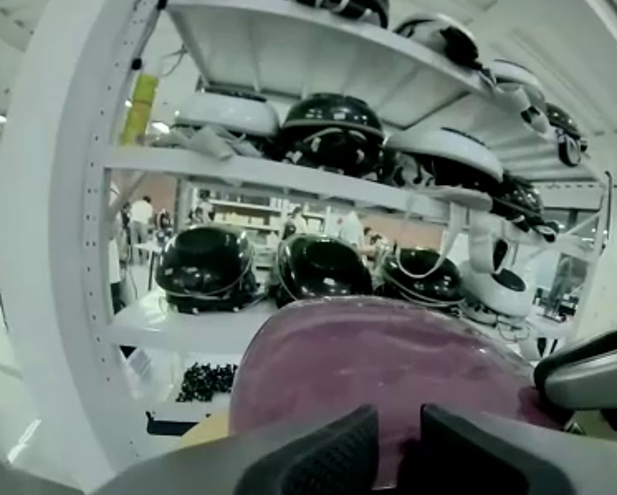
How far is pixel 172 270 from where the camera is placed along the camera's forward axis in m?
0.735

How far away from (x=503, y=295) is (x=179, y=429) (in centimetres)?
130.6

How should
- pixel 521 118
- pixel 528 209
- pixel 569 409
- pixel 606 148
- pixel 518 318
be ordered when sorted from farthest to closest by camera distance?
1. pixel 606 148
2. pixel 518 318
3. pixel 528 209
4. pixel 521 118
5. pixel 569 409

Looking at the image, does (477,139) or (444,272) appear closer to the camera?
(477,139)

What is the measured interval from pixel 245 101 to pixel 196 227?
0.453m

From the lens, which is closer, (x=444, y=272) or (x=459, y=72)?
(x=459, y=72)

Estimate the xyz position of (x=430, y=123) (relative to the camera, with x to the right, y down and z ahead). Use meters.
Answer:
(0.505, -0.577, 0.983)

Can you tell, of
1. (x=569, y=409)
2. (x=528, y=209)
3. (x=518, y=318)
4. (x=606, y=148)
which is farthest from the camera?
(x=606, y=148)

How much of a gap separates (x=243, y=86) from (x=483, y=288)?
1345 mm

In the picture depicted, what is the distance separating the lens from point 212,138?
54.9 cm

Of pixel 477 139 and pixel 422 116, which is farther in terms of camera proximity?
pixel 422 116

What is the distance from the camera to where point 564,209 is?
3.240 metres

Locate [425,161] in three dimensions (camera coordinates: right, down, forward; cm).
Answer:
(31.6, -25.6, 64.6)

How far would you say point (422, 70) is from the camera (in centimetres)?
64.2

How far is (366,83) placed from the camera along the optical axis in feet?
2.767

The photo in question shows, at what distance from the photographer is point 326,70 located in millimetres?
821

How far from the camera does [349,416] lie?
8.0cm

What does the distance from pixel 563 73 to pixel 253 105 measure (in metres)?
2.302

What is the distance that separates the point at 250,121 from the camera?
61.0 centimetres

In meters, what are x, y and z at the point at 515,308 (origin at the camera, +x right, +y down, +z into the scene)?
(0.785, 0.226, 0.723)

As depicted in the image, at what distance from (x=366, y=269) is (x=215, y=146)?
554 mm

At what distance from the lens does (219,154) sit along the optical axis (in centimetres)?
55.4

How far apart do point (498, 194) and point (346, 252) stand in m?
0.576
